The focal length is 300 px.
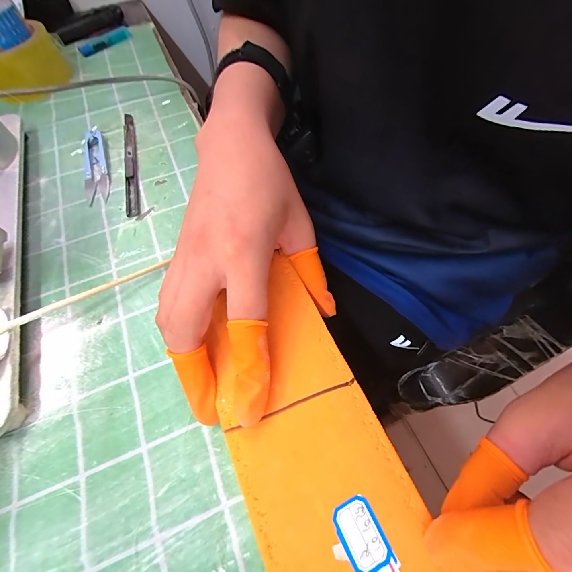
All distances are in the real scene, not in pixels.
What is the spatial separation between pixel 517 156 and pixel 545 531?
0.619 ft

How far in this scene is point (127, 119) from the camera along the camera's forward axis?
348 mm

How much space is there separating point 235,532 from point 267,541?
0.109 ft

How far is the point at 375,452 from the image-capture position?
159mm

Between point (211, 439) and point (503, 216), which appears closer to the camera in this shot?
point (211, 439)

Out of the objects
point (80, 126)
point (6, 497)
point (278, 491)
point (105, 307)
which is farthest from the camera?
point (80, 126)

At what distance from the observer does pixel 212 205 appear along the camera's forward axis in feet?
0.585

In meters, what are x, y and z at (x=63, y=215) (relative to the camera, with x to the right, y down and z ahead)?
(-0.211, -0.067, 0.284)

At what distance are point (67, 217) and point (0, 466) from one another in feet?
0.671

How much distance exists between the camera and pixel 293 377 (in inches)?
7.05

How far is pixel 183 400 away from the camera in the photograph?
0.660 ft

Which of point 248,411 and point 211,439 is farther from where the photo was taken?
point 211,439

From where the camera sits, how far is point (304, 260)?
208 mm

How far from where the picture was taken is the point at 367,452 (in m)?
0.159

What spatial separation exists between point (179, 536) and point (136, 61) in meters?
0.533

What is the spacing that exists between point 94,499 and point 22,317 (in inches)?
5.04

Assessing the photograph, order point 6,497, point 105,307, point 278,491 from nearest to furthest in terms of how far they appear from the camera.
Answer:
point 278,491 → point 6,497 → point 105,307

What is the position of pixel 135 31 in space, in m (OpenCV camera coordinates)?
(-0.231, -0.389, 0.458)

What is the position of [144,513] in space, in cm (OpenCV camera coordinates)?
(-8.0, 12.9, 17.0)

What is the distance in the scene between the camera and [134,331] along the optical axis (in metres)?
0.225

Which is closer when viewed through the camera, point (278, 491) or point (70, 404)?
point (278, 491)

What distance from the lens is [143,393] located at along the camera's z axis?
0.204 metres

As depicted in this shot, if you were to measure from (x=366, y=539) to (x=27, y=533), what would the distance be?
185 millimetres
